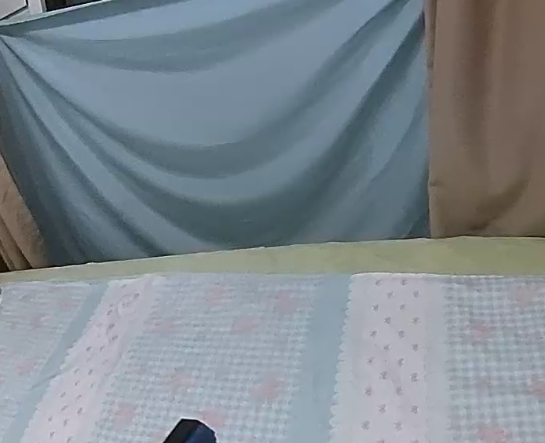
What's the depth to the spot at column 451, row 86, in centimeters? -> approximately 82.7 cm
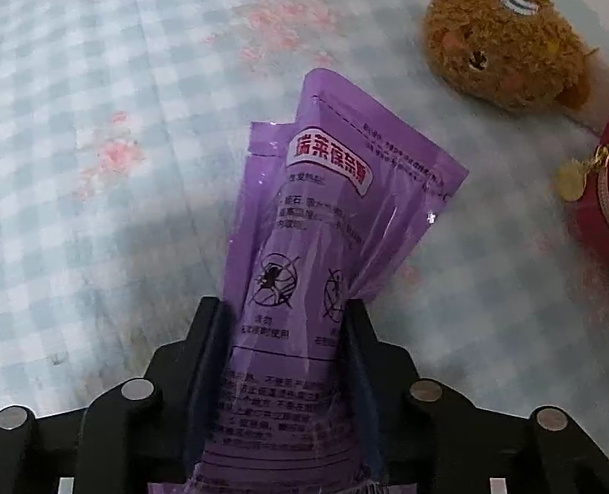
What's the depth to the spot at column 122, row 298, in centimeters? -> approximately 13.6 cm
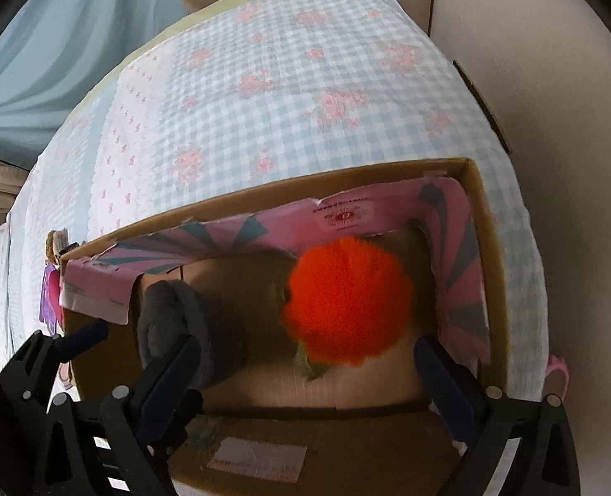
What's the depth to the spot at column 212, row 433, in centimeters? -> approximately 15.5 cm
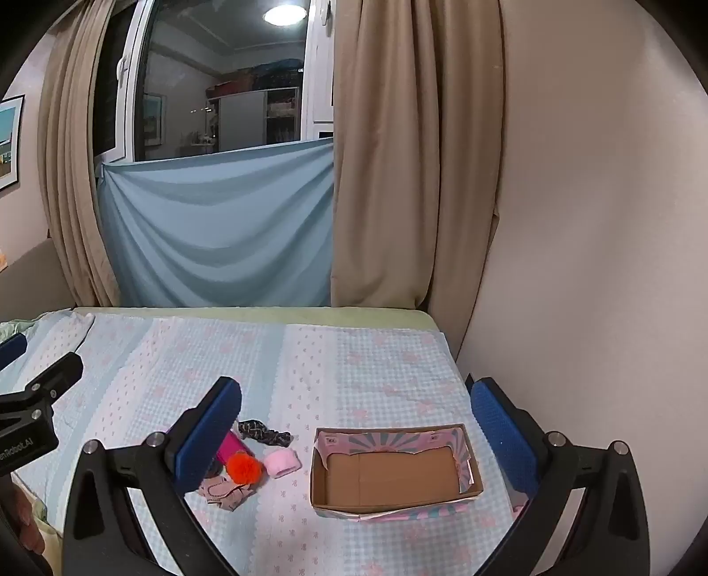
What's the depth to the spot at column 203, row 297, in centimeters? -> approximately 118.6 cm
